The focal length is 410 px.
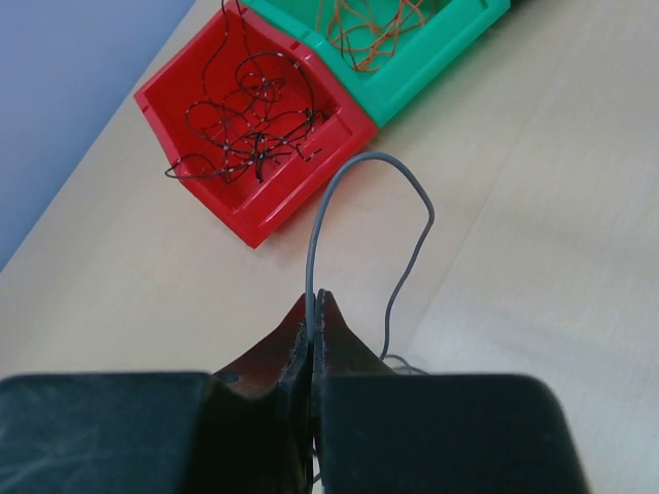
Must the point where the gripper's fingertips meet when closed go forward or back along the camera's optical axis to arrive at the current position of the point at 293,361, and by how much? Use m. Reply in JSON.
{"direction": "back", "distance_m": 0.065}

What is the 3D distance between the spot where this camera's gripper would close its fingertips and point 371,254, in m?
0.124

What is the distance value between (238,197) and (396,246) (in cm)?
14.0

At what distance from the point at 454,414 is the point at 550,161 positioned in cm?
24.7

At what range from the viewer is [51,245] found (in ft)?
1.538

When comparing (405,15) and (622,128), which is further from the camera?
(405,15)

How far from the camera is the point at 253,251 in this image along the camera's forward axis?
0.318 meters

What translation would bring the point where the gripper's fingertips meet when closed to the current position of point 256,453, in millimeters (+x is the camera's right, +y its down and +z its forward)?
(-4, 6, -99)

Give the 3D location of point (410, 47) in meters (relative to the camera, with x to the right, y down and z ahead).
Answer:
(0.052, -0.133, 0.265)

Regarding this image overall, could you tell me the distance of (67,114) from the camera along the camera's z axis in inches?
21.30

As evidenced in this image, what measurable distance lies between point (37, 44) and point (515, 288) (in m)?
0.603

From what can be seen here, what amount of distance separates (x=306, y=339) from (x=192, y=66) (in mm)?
322

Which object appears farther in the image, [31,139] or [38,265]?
[31,139]

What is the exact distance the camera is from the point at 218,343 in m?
0.297

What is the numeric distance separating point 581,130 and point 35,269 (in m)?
0.547

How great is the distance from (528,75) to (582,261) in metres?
0.136

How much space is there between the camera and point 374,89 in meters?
0.265

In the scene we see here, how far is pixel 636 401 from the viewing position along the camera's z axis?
0.176 meters

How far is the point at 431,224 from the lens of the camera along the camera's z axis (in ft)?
0.842

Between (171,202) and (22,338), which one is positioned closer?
(171,202)

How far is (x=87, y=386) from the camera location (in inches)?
1.32

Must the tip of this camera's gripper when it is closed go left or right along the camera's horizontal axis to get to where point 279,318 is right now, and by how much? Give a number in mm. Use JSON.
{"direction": "left", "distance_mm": 31}

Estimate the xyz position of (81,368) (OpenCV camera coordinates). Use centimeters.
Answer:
(-22.1, 10.6, 35.6)

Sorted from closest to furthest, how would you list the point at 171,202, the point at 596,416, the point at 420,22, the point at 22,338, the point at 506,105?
the point at 596,416 → the point at 506,105 → the point at 420,22 → the point at 171,202 → the point at 22,338

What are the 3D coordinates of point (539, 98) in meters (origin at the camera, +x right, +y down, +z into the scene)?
(0.133, -0.097, 0.258)

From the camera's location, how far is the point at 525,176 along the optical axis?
241mm

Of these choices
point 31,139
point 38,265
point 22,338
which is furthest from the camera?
point 31,139
